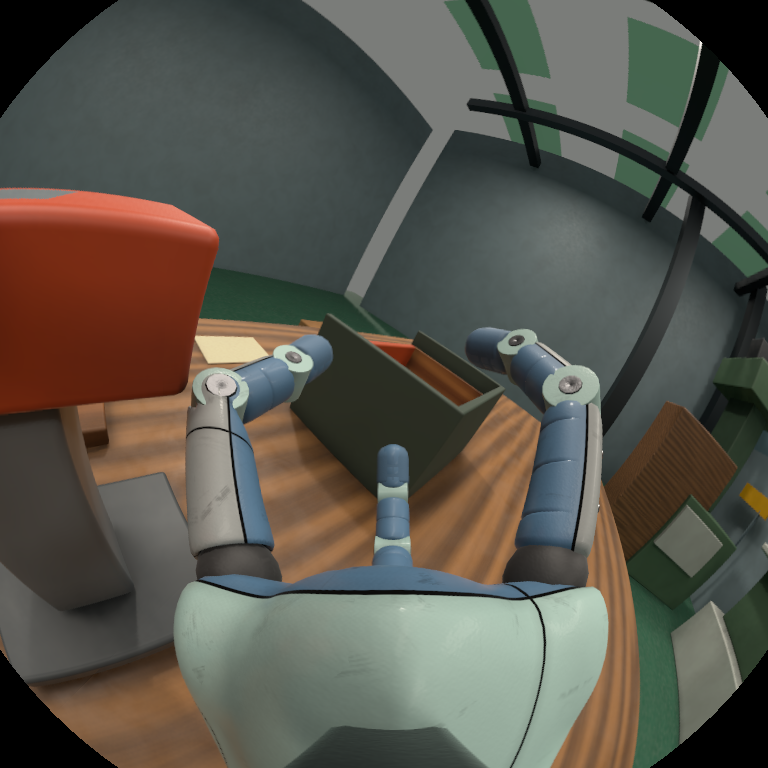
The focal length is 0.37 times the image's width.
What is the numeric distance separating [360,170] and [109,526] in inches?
265.85

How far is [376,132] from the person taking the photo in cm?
439.1

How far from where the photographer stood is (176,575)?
12.7cm

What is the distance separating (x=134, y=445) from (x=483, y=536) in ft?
1.514

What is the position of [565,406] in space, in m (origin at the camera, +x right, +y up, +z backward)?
(0.047, -0.006, -0.063)

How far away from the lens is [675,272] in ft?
6.693

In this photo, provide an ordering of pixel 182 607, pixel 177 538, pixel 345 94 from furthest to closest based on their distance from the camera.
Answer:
pixel 345 94, pixel 177 538, pixel 182 607

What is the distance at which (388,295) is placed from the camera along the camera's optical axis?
620.3 cm

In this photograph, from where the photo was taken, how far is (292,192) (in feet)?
13.956

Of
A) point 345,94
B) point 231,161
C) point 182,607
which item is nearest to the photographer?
point 182,607

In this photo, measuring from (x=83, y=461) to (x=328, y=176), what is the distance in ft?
20.334

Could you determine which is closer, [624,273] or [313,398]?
[313,398]

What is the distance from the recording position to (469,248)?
16.646 ft

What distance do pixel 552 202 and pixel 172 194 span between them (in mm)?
6649

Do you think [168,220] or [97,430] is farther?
[97,430]

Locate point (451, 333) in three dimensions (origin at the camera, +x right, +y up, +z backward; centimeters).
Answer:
(135.3, 101.2, -547.1)

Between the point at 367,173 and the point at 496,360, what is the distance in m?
6.845

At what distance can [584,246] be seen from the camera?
381.6 cm

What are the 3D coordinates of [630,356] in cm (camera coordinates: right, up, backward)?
(325.0, 36.3, -269.7)

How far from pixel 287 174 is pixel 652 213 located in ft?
21.795

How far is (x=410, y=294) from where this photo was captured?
5.899 m

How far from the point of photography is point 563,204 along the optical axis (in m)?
3.877

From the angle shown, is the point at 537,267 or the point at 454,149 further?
the point at 454,149
